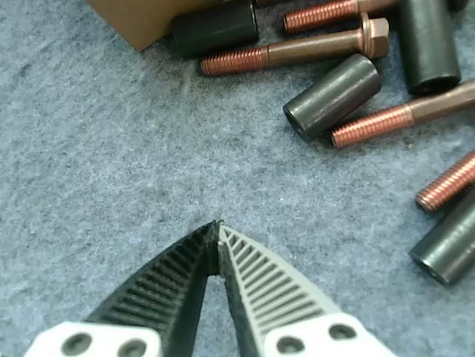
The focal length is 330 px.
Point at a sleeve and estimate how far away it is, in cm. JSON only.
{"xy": [333, 97], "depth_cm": 12.3}
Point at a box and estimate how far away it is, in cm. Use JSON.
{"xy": [133, 18], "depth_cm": 13.7}
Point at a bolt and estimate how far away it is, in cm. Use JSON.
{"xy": [297, 51], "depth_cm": 13.4}
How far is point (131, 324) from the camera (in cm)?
8.1
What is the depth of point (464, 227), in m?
0.11
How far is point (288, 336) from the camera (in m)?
0.07
